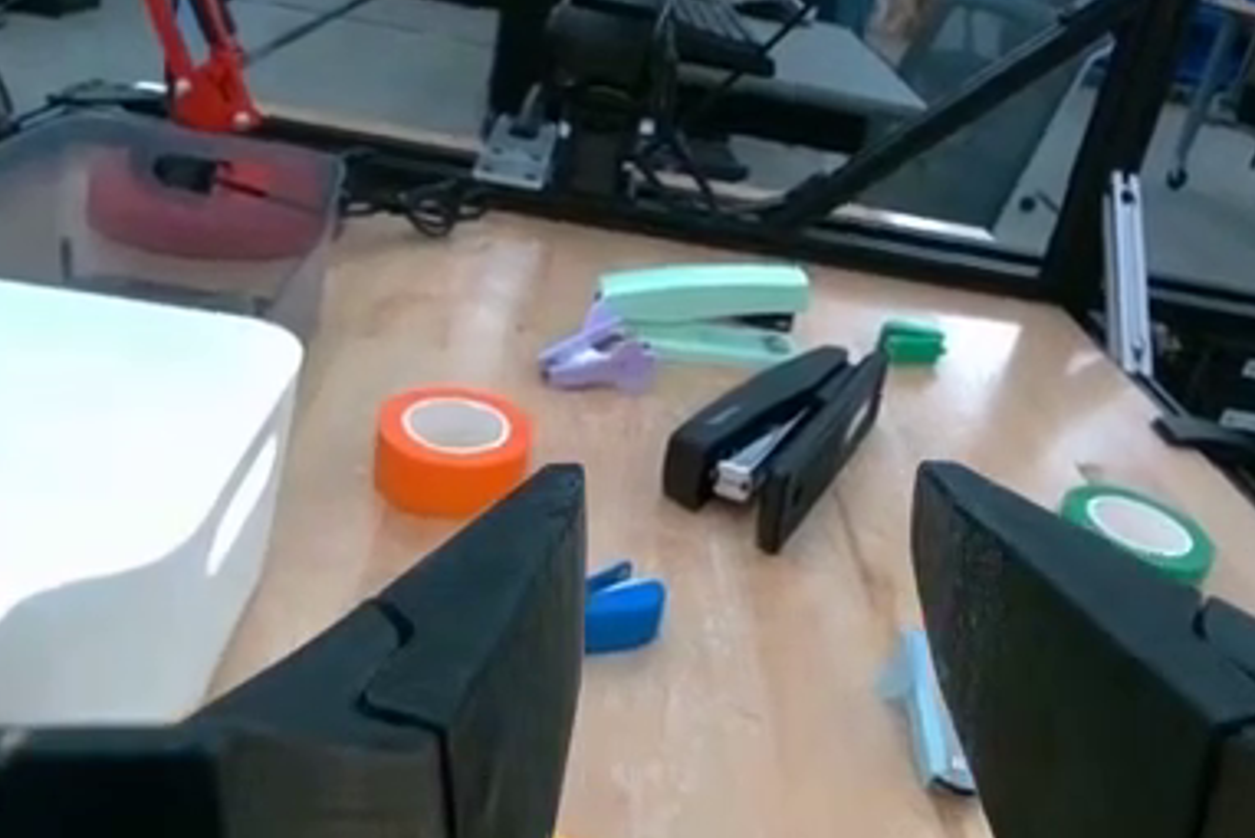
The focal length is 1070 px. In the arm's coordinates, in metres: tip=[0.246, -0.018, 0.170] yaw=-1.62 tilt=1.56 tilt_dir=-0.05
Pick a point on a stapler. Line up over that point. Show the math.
Stapler: at (776, 442)
Where the gripper would land: below the image
Gap right in the image: about 0.072 m
Gap up in the image: about 0.317 m
Image right, in the arm's axes = (cos(yaw), sin(yaw)) = (cos(-1.62), sin(-1.62)) = (-0.049, -0.999)
Image up, in the arm's axes = (-sin(yaw), cos(yaw)) = (0.999, -0.049)
Move = gap right * image right + gap up * image up = 0.072 * (-0.049, -0.999) + 0.317 * (0.999, -0.049) = (0.313, -0.087) m
Target = tip + move = (0.246, -0.018) + (0.313, -0.087) = (0.559, -0.105) m
Distance to move = sqrt(0.313^2 + (-0.087)^2) = 0.325 m
Lined up already (within 0.02 m)? 0.325 >= 0.02, so no
